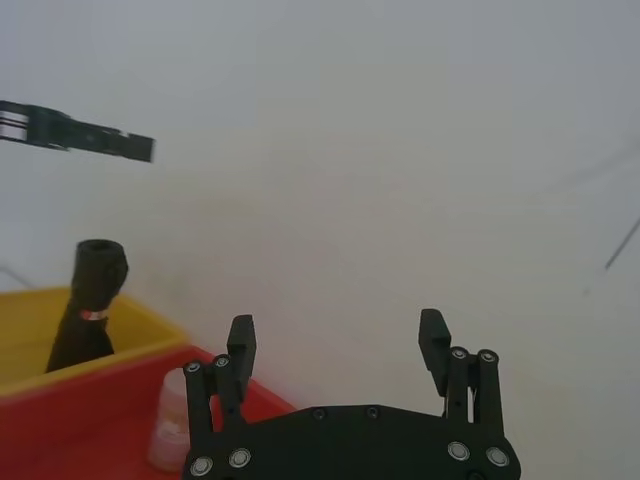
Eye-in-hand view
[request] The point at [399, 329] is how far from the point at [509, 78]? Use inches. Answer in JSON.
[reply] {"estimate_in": 10.0}
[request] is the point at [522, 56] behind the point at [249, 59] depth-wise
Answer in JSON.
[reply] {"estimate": false}
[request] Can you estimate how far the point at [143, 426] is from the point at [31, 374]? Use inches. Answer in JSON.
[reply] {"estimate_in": 5.4}
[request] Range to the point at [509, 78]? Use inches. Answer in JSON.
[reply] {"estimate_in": 13.5}
